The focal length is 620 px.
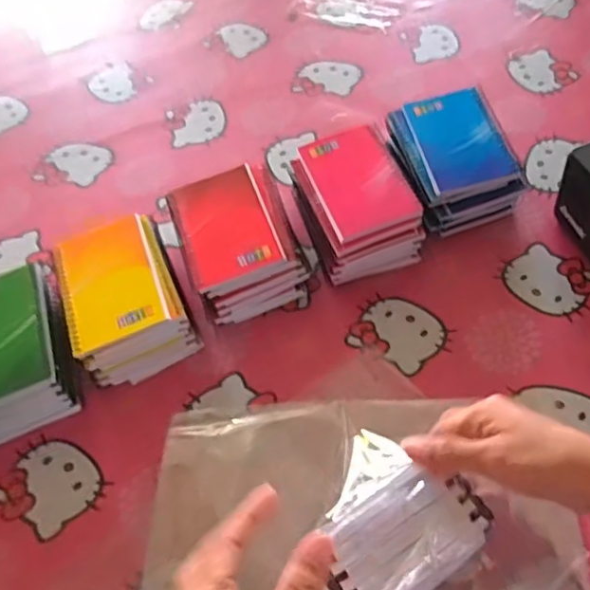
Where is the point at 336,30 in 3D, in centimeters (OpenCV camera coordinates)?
(6.0, -35.7, 84.0)

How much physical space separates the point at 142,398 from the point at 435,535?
0.320m

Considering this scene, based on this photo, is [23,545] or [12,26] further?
[12,26]

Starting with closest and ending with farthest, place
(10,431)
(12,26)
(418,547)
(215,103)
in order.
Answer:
1. (418,547)
2. (10,431)
3. (215,103)
4. (12,26)

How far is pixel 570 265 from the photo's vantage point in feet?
1.873

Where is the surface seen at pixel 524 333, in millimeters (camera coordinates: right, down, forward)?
(209, 35, 541)

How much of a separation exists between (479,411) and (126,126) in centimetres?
59.8

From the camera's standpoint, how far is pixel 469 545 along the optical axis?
33.8cm

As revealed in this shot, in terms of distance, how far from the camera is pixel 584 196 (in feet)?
1.762

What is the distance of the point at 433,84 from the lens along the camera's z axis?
74.2 centimetres

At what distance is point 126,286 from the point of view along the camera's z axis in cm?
57.7

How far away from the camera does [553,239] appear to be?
0.590 m

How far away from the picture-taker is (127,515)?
52.4cm

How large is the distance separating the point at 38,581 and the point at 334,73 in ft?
2.041

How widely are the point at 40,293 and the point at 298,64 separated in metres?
0.434

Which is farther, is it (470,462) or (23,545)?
(23,545)

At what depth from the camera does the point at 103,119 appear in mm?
812

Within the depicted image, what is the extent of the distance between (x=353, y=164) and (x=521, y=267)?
0.192m

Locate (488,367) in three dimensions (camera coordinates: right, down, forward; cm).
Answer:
(17.2, 6.4, 53.1)

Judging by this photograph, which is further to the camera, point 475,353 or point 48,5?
point 48,5

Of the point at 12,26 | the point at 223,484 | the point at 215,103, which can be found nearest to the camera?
the point at 223,484

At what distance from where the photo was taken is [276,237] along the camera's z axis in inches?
22.94

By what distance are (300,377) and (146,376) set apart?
0.463ft
